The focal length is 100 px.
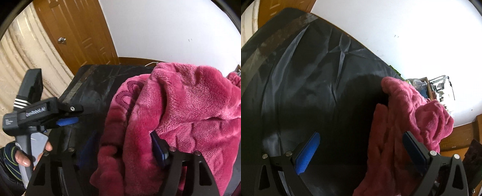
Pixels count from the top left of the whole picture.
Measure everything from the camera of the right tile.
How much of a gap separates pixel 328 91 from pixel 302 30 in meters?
0.15

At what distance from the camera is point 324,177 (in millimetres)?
99

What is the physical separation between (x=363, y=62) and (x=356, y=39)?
4.117 feet

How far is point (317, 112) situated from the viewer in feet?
0.42

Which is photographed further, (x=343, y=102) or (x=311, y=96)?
(x=343, y=102)

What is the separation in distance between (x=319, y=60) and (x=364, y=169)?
0.20 meters

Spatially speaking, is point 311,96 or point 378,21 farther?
point 378,21

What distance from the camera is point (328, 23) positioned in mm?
190

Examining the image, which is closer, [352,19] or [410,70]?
[352,19]

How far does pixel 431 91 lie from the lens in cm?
136.9

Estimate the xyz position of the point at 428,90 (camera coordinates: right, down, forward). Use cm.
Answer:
(109.5, -14.0, 133.7)

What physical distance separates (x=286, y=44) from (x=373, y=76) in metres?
0.20

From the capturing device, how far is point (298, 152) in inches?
2.30

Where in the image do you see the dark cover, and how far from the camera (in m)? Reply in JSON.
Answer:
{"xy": [306, 83], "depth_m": 0.128}

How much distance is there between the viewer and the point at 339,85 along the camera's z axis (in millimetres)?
162

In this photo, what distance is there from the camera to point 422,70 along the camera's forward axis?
1.36m

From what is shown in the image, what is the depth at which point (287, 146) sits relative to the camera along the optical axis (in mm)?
87

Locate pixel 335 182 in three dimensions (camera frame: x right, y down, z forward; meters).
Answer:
(-0.040, 0.125, 0.103)
